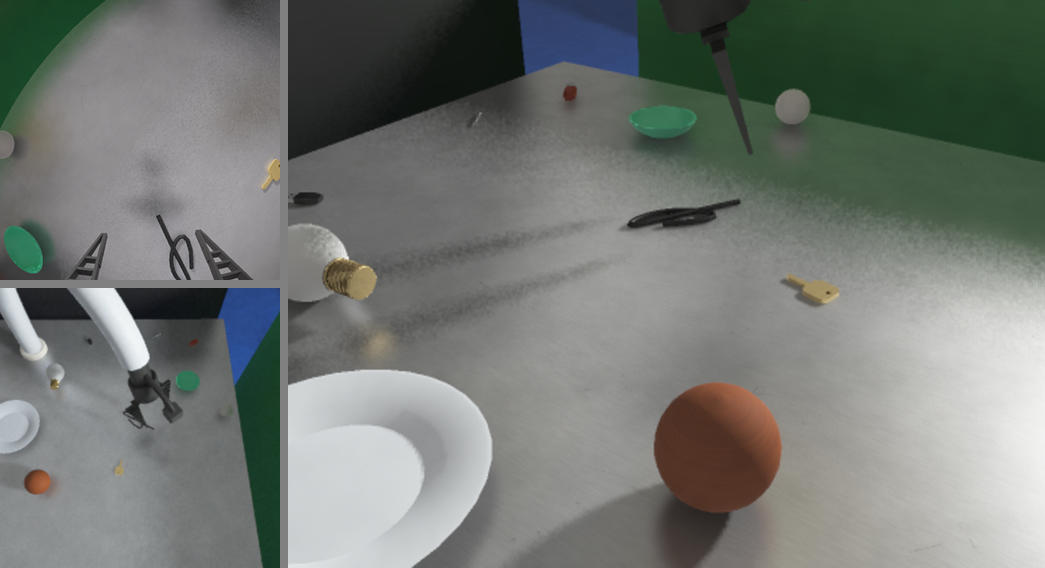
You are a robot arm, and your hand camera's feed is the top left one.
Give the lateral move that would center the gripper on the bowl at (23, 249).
Left 0.183 meters

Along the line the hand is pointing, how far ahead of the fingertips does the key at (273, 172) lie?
Approx. 0.058 meters

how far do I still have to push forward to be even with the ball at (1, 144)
Approx. 0.072 meters

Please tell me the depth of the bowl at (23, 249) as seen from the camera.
Approx. 0.190 meters

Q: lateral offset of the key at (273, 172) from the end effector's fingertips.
Right 0.162 meters

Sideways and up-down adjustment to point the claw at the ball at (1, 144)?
Left 0.187 meters, then up 0.056 meters

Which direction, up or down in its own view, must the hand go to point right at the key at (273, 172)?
Up

